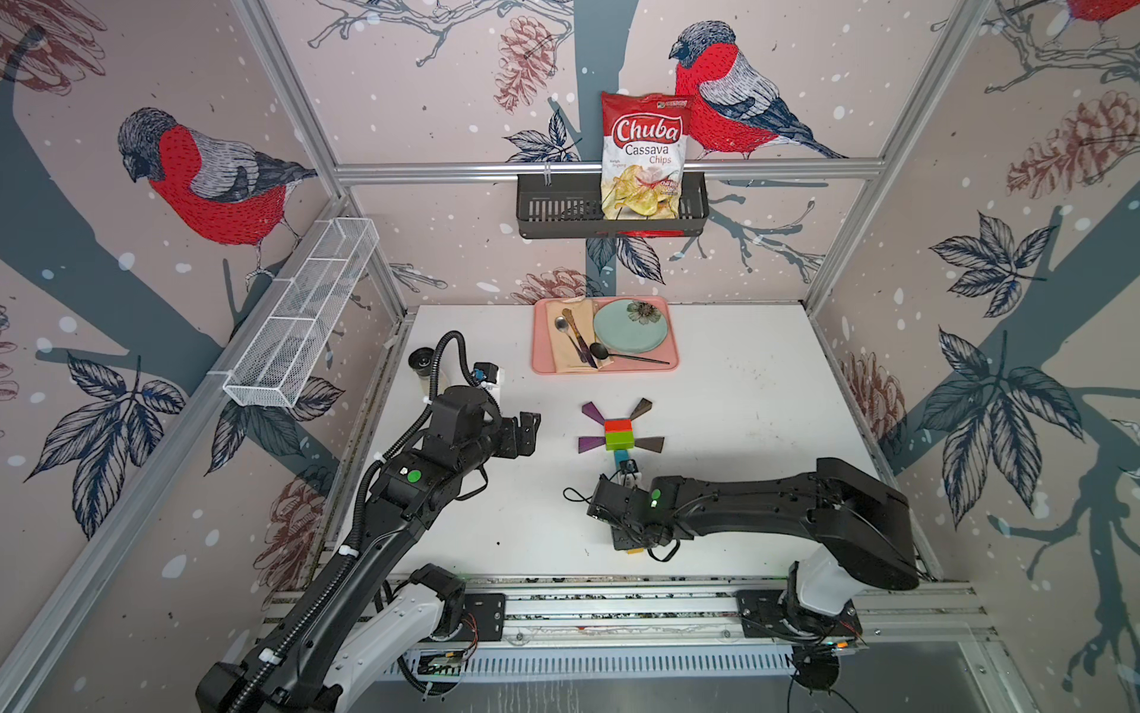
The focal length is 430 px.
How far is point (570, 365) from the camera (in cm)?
107.9
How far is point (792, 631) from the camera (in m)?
0.726
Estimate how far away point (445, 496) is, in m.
0.519
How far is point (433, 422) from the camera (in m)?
0.545
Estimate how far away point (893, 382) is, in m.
0.957
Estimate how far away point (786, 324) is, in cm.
119.9
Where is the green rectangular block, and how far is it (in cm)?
(617, 439), 94.4 cm
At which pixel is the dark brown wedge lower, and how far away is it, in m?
(644, 405), 0.992 m
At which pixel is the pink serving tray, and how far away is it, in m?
(665, 356), 1.119 m
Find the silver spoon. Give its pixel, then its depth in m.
(561, 324), 1.165 m
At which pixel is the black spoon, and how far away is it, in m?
(597, 350), 1.115 m
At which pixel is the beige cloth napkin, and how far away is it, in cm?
(572, 321), 118.6 cm
